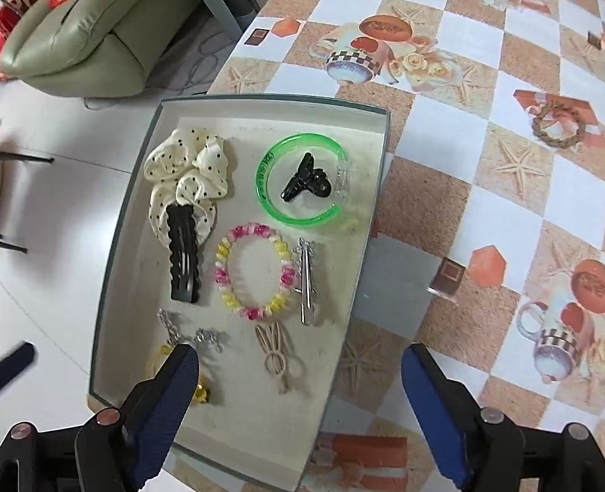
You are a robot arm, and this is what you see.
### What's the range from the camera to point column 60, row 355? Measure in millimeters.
Its depth is about 1027 millimeters.

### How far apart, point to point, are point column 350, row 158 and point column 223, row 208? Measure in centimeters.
I'd say 11.1 centimeters.

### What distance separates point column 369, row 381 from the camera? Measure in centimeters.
I'd estimate 22.8 centimeters.

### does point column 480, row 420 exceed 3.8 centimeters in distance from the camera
Yes

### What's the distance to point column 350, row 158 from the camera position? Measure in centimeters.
Around 24.4 centimeters.

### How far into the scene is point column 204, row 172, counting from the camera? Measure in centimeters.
It's roughly 24.3 centimeters from the lens.

